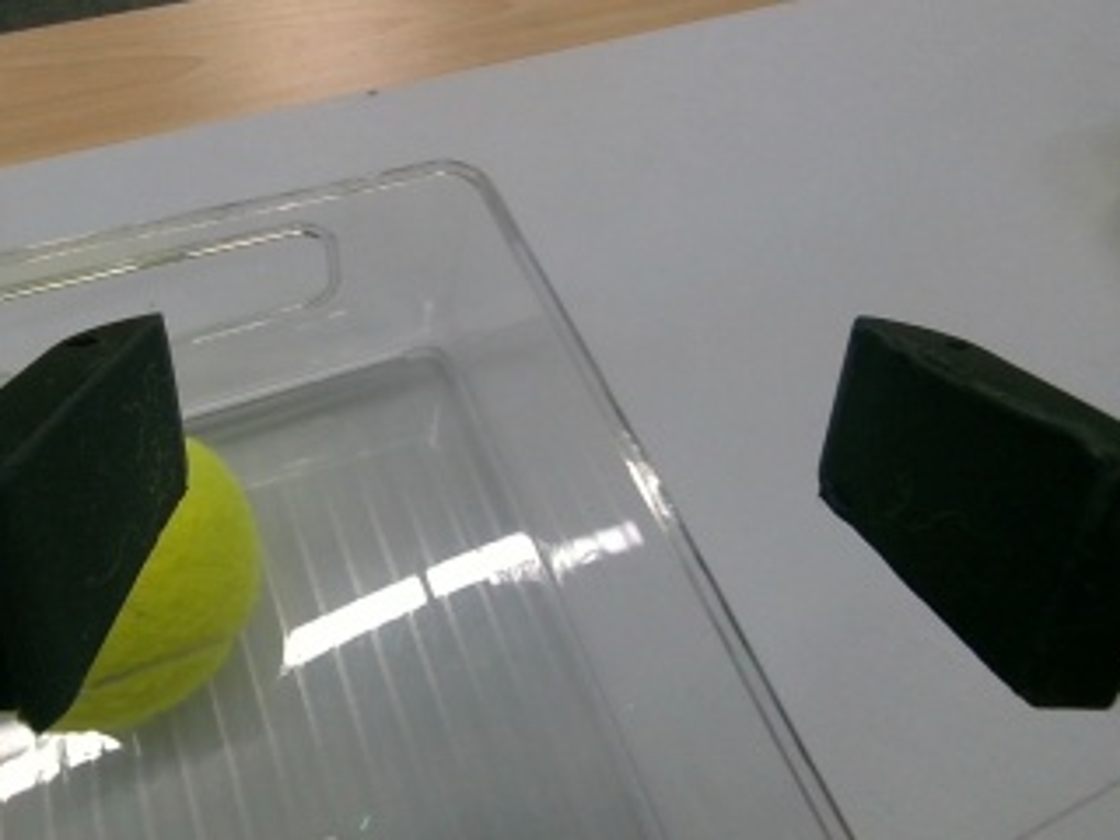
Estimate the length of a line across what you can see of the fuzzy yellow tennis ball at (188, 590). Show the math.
Physical size: about 5.1 cm
Endpoints: (126, 724), (237, 487)
Size in the image = sqrt((237 - 126)^2 + (724 - 487)^2) = 262 px
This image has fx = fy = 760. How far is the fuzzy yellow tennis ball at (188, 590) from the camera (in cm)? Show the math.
Distance from the camera = focal length * physical size / size in the image = 760 * 5.1 / 262 = 14.8 cm
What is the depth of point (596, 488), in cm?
22.2
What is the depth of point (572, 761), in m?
0.186
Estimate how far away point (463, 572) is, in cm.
20.7
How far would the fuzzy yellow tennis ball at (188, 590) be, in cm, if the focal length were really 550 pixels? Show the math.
Distance from the camera = focal length * physical size / size in the image = 550 * 5.1 / 262 = 10.7 cm
